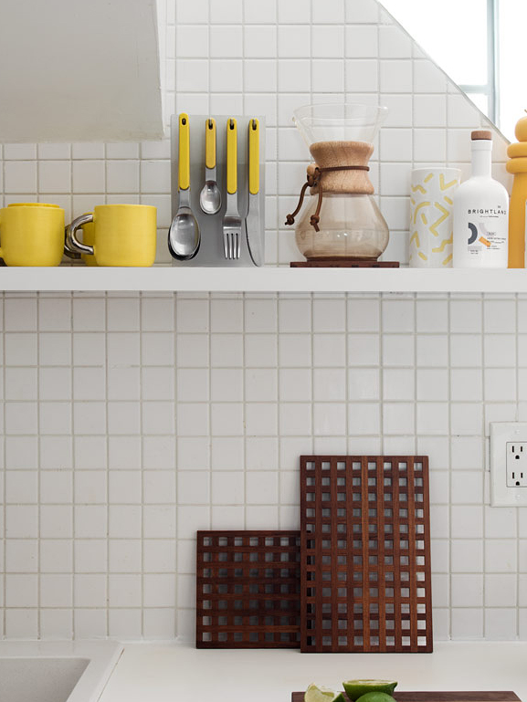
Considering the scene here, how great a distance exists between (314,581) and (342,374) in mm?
335

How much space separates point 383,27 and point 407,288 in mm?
485

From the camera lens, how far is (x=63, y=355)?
1.59m

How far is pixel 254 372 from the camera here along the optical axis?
160 centimetres

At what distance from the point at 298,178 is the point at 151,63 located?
0.31m

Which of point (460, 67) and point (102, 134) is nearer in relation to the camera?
point (102, 134)

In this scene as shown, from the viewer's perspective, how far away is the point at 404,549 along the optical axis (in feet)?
5.14

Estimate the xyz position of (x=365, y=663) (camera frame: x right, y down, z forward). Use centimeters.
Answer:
(15, 47, 146)

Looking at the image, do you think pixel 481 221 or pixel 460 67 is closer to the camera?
pixel 481 221

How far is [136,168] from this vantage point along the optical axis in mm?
1606

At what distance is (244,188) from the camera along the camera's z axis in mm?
1590

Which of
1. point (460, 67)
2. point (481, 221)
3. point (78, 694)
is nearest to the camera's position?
point (78, 694)

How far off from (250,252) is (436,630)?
0.68 meters

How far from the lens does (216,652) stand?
1514 millimetres

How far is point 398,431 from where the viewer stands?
1608 mm

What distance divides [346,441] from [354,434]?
0.06 feet

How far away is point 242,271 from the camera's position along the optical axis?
140 centimetres

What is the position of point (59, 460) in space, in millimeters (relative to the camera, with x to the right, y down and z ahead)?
(-329, 177, 1574)

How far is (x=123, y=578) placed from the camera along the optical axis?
61.5 inches

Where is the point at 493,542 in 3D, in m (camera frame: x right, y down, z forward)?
(0.37, 0.31, 1.60)

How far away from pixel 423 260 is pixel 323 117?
10.4 inches

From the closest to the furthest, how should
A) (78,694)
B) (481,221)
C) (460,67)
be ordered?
(78,694)
(481,221)
(460,67)
